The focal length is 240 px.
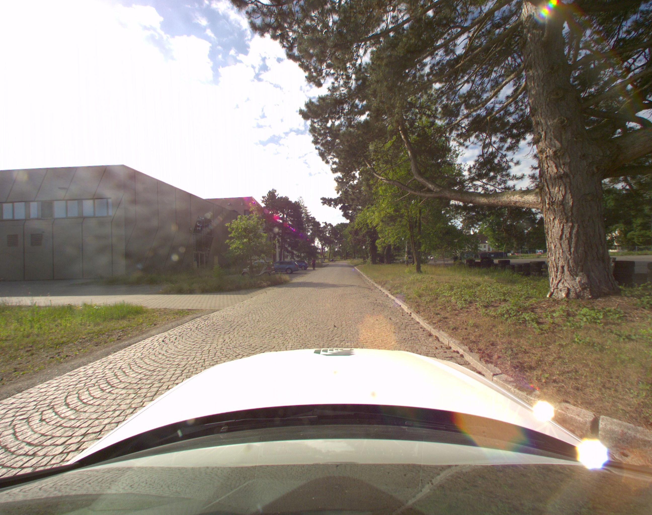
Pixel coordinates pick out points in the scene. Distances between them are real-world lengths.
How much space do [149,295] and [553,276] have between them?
14.7m

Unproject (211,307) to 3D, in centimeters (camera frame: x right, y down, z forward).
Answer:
(-409, 173, 838)

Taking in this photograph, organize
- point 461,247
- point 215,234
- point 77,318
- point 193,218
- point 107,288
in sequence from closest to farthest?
point 77,318 → point 107,288 → point 461,247 → point 193,218 → point 215,234

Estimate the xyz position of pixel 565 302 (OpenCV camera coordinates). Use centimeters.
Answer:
(455, 89, 472)

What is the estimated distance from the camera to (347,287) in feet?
41.4

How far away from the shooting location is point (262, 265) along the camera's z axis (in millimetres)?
18287

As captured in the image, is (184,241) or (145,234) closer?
(145,234)

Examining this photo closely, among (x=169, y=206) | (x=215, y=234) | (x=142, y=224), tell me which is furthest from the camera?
(x=215, y=234)

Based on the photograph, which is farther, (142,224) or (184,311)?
(142,224)

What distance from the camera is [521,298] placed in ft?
17.2

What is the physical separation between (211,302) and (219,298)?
1018 millimetres

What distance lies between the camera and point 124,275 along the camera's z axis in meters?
19.1

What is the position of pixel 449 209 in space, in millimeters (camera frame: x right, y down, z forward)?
(7701, -2955, 15804)

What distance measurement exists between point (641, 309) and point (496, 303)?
2.14m

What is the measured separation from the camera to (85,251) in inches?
850

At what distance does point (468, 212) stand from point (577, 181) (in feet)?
31.3

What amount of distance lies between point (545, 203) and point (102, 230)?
29.6 meters

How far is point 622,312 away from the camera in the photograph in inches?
157

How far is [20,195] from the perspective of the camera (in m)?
22.0

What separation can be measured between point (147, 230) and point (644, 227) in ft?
409

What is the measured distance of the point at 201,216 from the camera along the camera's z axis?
3331 cm

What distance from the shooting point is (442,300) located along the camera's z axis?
698 centimetres

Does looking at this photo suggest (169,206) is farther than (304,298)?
Yes
